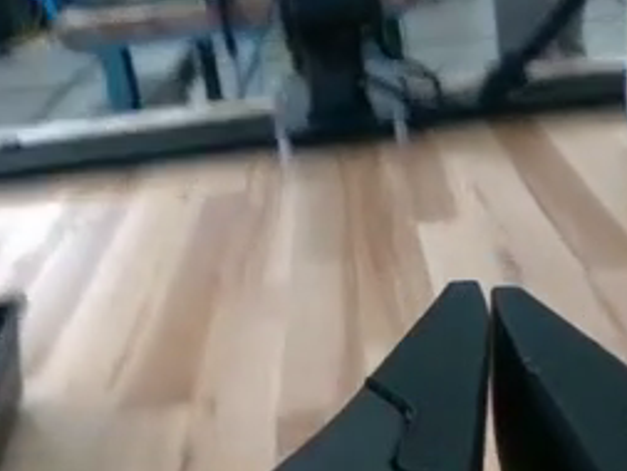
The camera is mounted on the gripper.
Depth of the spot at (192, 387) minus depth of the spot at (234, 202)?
-9.3 inches.
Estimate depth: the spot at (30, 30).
215.2 inches.
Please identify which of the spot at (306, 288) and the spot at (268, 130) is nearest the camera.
The spot at (306, 288).
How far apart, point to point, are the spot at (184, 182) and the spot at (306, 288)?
10.1 inches.
